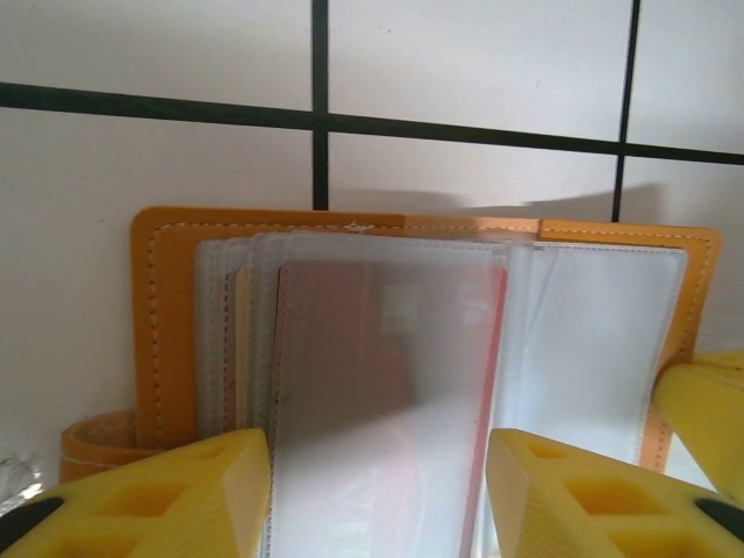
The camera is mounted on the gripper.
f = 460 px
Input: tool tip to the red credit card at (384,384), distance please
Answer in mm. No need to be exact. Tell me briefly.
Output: 13 mm in a straight line.
